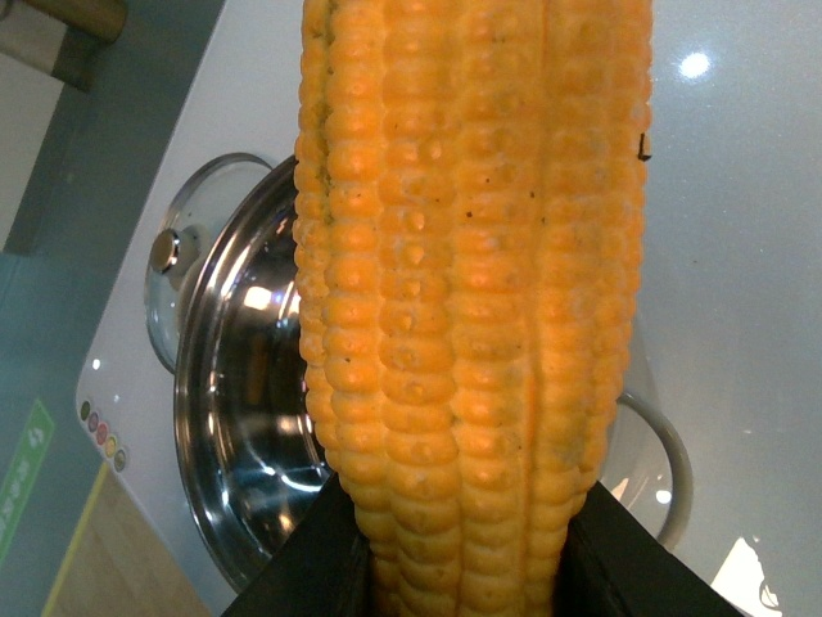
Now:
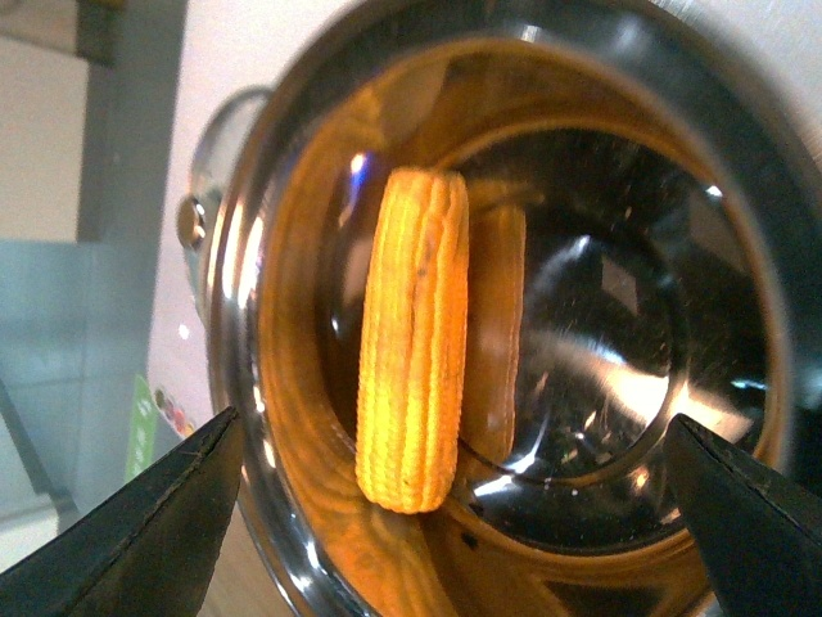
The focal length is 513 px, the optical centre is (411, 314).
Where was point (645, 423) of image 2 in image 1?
hidden
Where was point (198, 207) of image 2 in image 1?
[174, 237]
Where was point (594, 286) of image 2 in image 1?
hidden
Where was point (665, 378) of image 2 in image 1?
hidden
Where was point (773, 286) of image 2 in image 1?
moved
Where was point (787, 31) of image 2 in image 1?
hidden
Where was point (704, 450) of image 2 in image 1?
on the gripper
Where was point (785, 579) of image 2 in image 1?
on the gripper
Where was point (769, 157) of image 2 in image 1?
moved
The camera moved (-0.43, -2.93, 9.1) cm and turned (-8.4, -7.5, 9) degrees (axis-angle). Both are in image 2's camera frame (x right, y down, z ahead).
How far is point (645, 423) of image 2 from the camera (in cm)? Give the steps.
Match in image 1: hidden, so can't triangulate
Depth ≈ 20.7 cm
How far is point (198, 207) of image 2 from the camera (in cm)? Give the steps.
Match in image 1: (174, 237)
Lens distortion: small
With the camera's turn undone = (174, 237) rotated by (8.4, 7.5, -9) degrees = (231, 197)
Shift in x = 231 - 198 = 33 px
Pixels from centre = 231 - 411 = -180 px
Depth = (focal length · move right - pixels from centre · move ahead) / shift = (513 · (-0.43) - (-180) · 9.1) / 33 = (-220.59 - (-1638)) / 33 = 1417.41 / 33 = 43.0 cm
